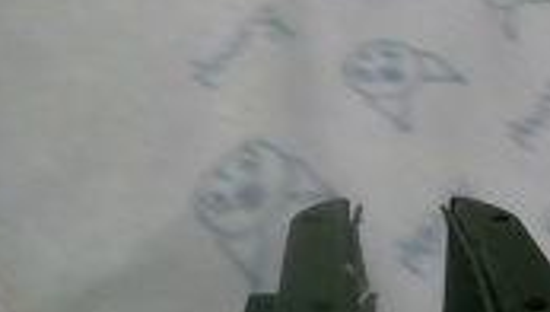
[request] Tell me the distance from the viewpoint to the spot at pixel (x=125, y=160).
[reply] 14.2 centimetres.
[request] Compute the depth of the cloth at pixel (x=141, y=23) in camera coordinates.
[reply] 16.3 centimetres.
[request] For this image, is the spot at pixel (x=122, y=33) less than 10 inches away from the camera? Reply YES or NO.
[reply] YES.
